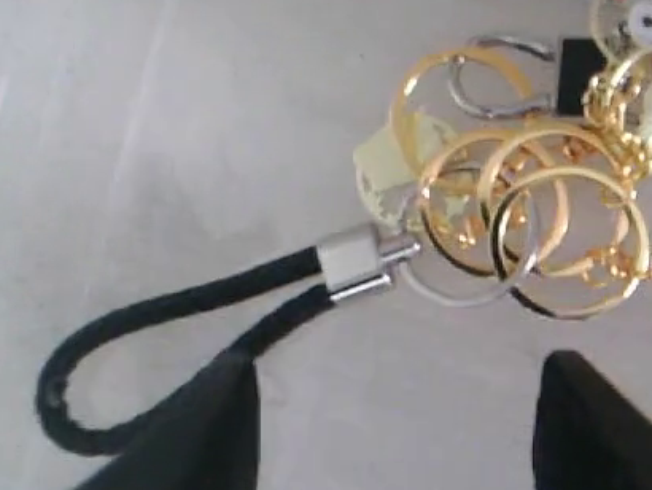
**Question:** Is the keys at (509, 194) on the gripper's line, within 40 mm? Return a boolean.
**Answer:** true

